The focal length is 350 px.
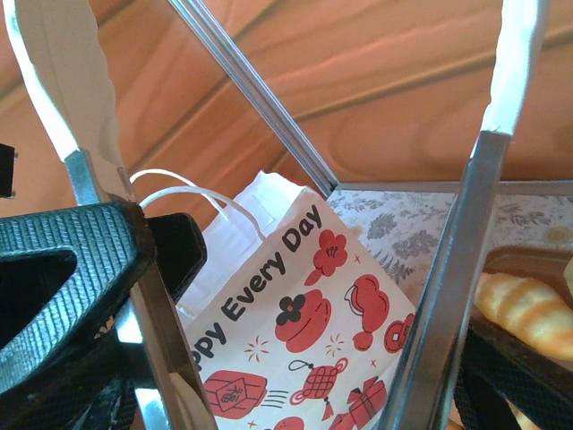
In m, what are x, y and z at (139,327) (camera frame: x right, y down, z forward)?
(-0.034, 0.025, 0.078)

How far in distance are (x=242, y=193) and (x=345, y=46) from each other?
12.59 inches

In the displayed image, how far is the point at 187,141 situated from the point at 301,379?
1.737 feet

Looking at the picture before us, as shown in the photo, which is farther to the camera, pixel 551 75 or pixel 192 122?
pixel 192 122

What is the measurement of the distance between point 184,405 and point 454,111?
0.542 meters

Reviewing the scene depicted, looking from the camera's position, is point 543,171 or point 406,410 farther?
point 543,171

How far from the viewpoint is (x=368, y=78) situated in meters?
0.559

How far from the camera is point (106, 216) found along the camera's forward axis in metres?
0.078

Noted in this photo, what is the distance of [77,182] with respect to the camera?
3.48 inches

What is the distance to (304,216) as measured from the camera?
0.287 meters

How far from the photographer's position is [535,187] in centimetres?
47.6

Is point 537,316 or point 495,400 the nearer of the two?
point 495,400

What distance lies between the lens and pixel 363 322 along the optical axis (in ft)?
1.106

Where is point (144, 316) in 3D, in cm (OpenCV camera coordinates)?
(-3.3, 2.3, 8.0)

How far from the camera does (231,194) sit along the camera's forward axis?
2.468ft

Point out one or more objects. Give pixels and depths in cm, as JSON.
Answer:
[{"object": "golden roll", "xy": [524, 309], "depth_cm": 33.6}]

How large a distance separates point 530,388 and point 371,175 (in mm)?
720

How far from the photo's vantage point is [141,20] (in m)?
0.626
